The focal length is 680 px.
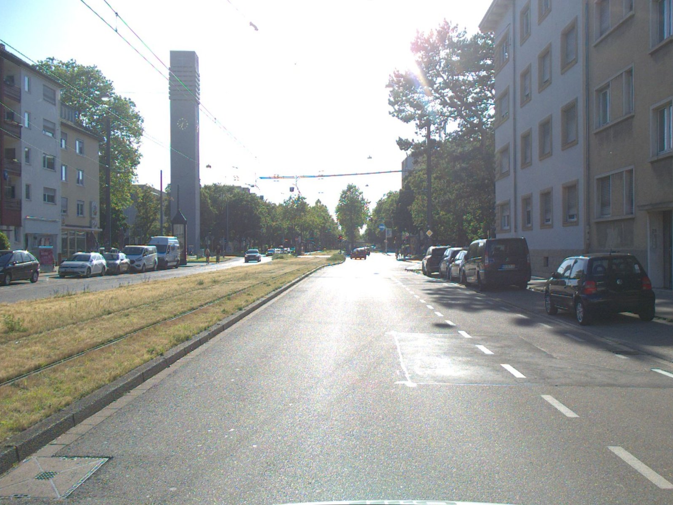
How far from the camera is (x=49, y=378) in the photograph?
24.7 feet

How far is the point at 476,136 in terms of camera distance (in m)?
54.0

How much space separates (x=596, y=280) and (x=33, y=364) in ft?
36.2

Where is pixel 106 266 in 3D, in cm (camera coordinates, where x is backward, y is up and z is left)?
(-4636, -87, 1543)

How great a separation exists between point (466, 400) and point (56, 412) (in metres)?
3.99

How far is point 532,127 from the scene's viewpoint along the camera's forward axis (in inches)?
1326

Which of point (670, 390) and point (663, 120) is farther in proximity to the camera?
point (663, 120)

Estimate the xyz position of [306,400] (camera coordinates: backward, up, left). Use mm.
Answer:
(-7207, -1483, 313)

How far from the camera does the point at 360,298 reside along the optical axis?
70.8ft

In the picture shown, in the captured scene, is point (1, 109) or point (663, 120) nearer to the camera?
point (663, 120)

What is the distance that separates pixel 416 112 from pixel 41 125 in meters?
31.2

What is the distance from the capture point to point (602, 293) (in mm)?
14399

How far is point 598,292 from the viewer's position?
46.7 ft

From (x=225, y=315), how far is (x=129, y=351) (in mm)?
5179

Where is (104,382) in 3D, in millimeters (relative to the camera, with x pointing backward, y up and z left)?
(-7367, -1317, 2462)

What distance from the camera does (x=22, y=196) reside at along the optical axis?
179 ft

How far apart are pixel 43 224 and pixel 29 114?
856 centimetres

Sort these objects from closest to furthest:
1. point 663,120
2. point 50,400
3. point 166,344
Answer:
point 50,400 → point 166,344 → point 663,120

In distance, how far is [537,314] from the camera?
17.3 metres

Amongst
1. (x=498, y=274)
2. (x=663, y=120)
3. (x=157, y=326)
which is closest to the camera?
(x=157, y=326)

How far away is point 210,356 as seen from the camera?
10.00 metres

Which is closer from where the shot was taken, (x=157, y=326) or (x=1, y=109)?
(x=157, y=326)

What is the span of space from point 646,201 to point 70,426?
761 inches
